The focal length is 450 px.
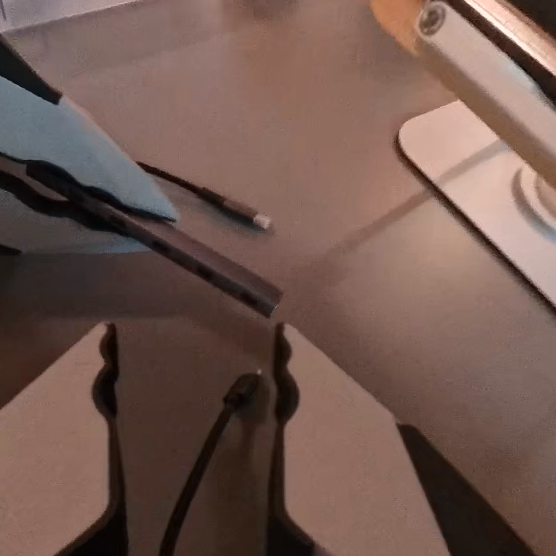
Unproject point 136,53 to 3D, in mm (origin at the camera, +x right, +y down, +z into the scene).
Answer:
(-106, -157, 347)

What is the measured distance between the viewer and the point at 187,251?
18.5 centimetres

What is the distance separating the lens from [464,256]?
0.32 meters

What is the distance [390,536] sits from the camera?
0.07 meters

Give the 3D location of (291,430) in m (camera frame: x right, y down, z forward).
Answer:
(0.003, 0.031, 0.088)

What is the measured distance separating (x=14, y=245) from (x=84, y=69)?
19.1 centimetres

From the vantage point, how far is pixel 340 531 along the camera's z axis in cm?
6.6

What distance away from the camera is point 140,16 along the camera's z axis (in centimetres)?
37.2

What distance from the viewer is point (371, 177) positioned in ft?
1.11

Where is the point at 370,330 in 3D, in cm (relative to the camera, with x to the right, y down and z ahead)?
(5.0, 3.2, 26.3)

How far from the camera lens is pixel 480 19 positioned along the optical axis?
0.26 meters

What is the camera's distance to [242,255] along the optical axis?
0.27 m

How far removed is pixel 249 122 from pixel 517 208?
19.0cm

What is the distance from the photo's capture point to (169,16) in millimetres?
382
